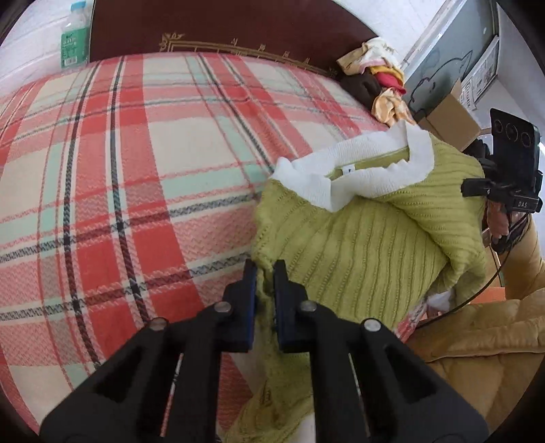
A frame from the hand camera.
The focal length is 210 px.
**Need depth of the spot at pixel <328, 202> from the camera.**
approximately 18.9cm

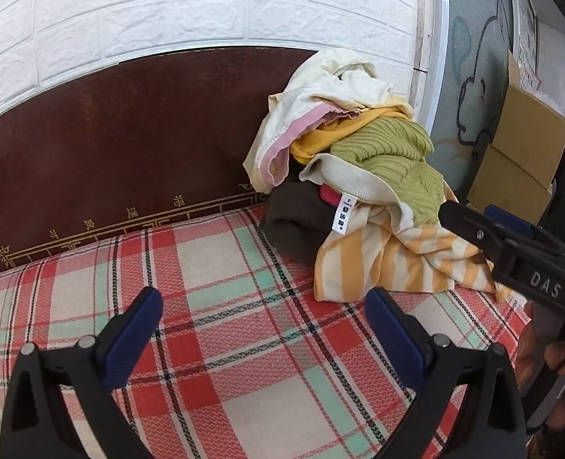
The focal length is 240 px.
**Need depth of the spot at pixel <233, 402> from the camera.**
approximately 17.7cm

